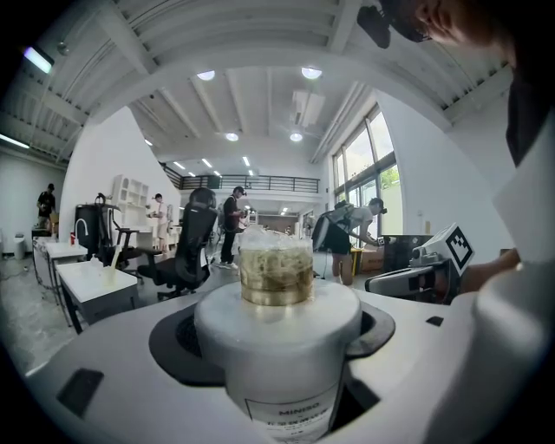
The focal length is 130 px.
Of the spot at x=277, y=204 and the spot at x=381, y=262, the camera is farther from the spot at x=277, y=204.
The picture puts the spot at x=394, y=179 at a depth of 7.7 ft.
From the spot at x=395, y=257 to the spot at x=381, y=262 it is 4.2 ft.
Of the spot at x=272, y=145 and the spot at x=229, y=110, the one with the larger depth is the spot at x=272, y=145.
